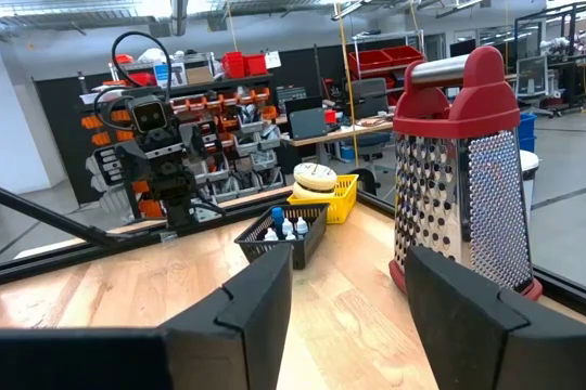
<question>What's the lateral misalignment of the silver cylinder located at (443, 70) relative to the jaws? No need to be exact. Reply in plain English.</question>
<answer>11 centimetres right to line up with the silver cylinder located at (443, 70).</answer>
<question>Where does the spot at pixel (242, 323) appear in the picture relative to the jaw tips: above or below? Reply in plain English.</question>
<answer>In the picture, the spot at pixel (242, 323) is below the jaw tips.</answer>
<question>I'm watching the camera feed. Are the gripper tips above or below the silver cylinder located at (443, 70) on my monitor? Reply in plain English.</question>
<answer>In the image, the gripper tips are below the silver cylinder located at (443, 70).</answer>
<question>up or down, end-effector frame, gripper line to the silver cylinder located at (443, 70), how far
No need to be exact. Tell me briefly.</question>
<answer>A correction of 5 centimetres up.</answer>
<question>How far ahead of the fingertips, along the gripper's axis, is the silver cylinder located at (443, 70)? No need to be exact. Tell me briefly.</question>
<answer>Looks like 25 centimetres.</answer>
